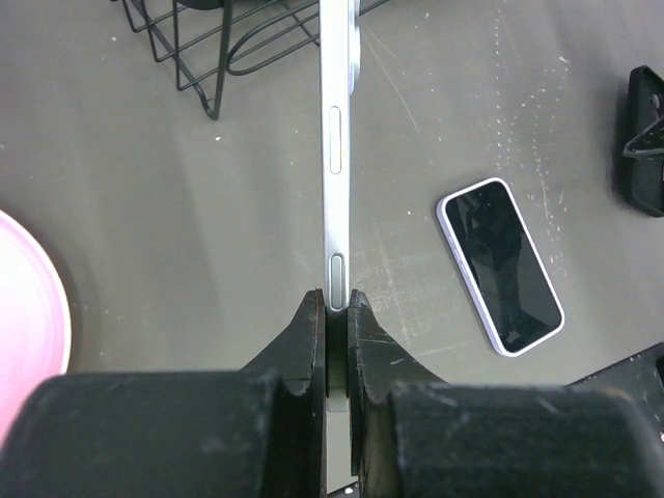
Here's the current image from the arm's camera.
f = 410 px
Query: Give the true size of the phone at (x=482, y=225) along its longest axis. Use cm. Leave out the unit.
Result: 15.2
Query: The pink plate or the phone at (x=482, y=225): which one is farther away from the camera?
Result: phone
Query: So how far is the phone at (x=482, y=225) from the pink plate at (x=35, y=322), in cm? Leave out the unit.
Result: 34.4
